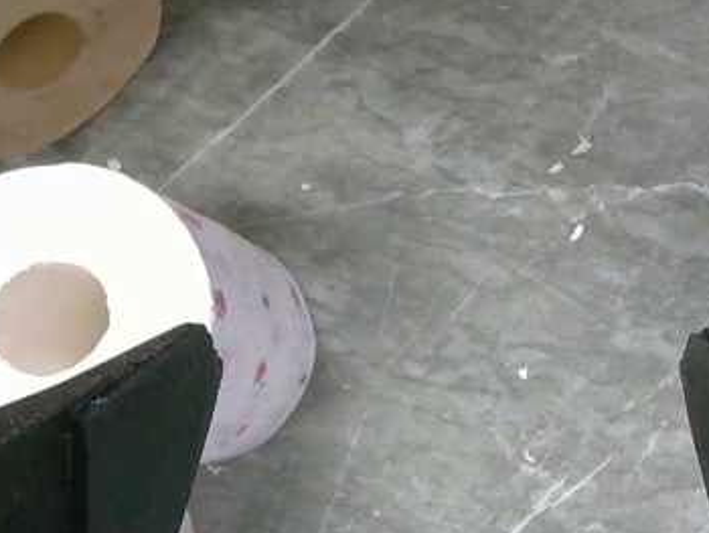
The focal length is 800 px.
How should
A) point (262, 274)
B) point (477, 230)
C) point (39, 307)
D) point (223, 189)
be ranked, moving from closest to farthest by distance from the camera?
point (39, 307) → point (262, 274) → point (477, 230) → point (223, 189)

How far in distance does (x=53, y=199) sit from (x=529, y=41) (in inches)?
8.64

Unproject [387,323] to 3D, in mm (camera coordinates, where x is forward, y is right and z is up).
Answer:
(363, 16, -25)

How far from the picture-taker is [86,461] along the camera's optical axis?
0.10 metres

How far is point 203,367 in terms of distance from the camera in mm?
149

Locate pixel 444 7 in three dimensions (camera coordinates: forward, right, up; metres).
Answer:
(0.383, 0.044, 0.126)

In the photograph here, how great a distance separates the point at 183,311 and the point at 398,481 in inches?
5.44

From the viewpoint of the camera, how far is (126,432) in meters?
0.12

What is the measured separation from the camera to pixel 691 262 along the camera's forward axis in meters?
0.34

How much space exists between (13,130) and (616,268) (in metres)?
0.28

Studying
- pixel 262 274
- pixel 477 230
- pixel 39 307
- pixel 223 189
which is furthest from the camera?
pixel 223 189

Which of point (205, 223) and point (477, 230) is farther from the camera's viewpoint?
point (477, 230)

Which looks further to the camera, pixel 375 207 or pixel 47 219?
pixel 375 207

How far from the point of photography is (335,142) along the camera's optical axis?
384 millimetres

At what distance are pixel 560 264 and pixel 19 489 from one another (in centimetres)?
28.9

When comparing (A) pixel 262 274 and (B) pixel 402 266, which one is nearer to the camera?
(A) pixel 262 274

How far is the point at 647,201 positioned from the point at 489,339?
0.09 m

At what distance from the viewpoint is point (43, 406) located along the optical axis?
0.11 meters

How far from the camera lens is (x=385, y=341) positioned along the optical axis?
362 millimetres

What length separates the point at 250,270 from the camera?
303 mm

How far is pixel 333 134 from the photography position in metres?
0.39

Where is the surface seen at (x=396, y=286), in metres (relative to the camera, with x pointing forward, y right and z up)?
(0.365, 0.020, -0.009)

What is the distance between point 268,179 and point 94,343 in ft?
0.46
